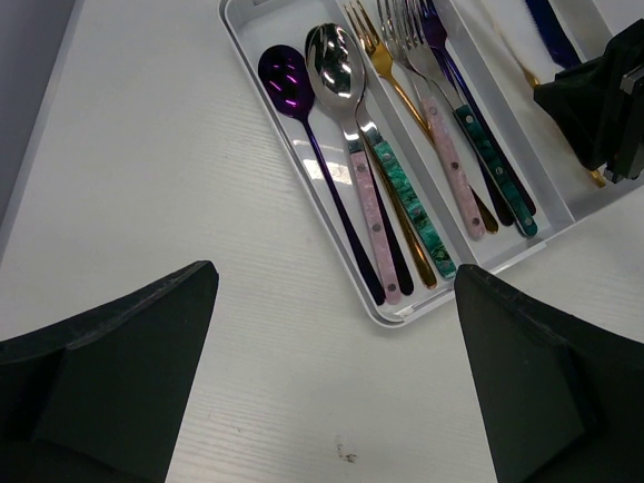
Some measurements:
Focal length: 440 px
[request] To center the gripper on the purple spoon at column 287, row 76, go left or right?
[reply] left
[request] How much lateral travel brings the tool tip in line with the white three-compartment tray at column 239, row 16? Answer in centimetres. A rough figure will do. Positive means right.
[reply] -8
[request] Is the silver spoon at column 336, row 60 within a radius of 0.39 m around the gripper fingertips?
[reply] yes
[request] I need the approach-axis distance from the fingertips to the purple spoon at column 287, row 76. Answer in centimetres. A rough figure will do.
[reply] 21
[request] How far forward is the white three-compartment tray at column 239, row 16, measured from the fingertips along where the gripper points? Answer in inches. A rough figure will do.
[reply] 10
